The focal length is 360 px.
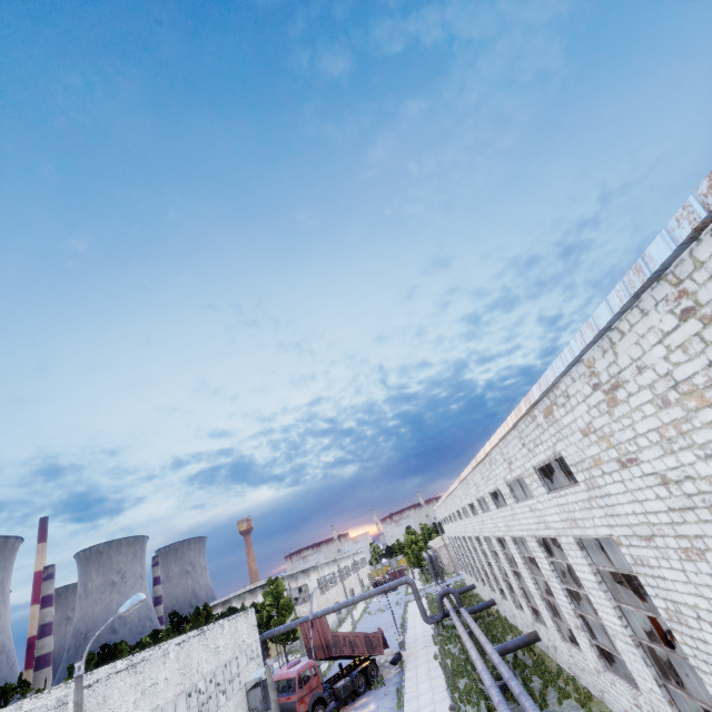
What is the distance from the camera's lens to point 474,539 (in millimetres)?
32656

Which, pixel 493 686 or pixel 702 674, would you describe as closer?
pixel 702 674

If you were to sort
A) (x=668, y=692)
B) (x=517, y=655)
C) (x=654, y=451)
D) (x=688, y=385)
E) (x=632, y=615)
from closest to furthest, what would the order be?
(x=688, y=385) < (x=654, y=451) < (x=668, y=692) < (x=632, y=615) < (x=517, y=655)

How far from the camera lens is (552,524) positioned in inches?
550

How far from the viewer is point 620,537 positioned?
9.76 m

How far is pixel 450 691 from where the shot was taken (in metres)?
21.8

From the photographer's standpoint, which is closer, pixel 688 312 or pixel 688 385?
pixel 688 312

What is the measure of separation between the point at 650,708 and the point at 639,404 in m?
12.0

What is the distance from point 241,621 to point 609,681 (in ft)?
104

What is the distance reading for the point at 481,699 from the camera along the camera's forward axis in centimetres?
1977

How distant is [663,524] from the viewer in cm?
792

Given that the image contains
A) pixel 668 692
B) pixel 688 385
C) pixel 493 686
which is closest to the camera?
pixel 688 385

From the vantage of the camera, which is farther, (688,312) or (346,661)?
(346,661)

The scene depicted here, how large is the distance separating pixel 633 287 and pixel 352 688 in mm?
33260

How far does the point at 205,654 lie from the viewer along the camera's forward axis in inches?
1082

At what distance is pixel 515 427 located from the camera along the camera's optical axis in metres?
14.0

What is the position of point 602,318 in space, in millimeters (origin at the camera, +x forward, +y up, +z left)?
(7090, 742, -4908)

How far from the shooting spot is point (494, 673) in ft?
73.2

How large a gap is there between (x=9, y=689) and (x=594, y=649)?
55180mm

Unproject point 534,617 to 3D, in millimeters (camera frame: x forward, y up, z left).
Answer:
(22344, -16444, -11207)

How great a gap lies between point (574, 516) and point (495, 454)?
5.79m

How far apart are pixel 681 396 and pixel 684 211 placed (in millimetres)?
3276

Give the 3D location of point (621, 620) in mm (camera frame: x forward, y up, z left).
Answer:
(11484, -8524, -8559)
